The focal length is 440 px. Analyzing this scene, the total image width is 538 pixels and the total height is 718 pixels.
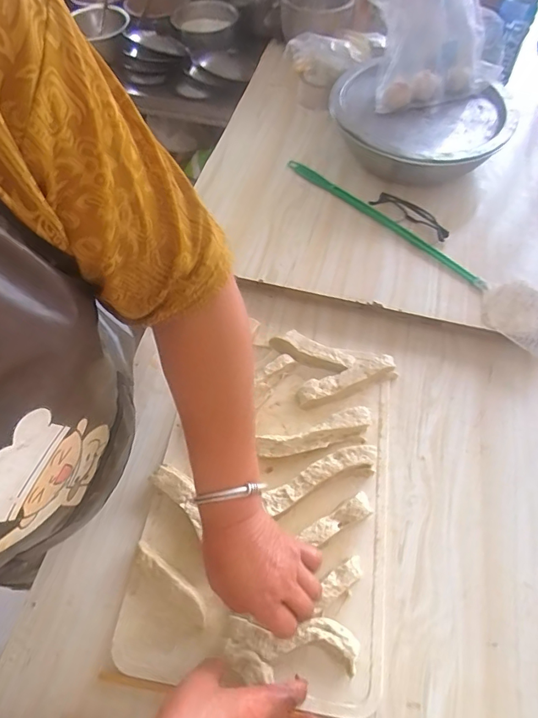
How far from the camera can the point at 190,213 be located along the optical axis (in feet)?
0.987

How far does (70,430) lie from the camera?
11.62 inches

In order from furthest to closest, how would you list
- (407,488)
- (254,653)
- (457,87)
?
(457,87), (407,488), (254,653)

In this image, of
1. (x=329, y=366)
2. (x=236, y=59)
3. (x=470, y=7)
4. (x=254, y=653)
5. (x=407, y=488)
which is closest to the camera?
(x=254, y=653)

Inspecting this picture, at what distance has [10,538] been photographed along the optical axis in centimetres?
28.7

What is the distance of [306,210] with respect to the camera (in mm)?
738

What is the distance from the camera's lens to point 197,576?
0.485 m

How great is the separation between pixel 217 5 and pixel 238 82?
1.036ft

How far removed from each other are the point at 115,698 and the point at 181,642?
0.255 ft

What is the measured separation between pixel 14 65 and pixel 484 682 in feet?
1.968

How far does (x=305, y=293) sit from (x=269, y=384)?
15.3cm

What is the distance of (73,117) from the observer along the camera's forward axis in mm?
213

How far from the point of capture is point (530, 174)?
76.9cm

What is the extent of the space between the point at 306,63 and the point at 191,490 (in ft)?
2.551

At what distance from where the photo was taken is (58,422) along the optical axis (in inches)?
10.94

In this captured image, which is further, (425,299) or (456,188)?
(456,188)

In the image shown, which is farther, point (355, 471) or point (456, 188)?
point (456, 188)

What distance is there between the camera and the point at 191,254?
0.299 metres

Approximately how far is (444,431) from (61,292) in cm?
48.9

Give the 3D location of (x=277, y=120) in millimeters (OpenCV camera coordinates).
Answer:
(18, -496, 917)

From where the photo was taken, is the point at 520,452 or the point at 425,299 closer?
the point at 520,452

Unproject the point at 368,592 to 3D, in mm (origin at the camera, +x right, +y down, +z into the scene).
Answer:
(107, 252, 475)

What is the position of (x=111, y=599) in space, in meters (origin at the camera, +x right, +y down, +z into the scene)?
(-0.168, 0.258, 0.472)
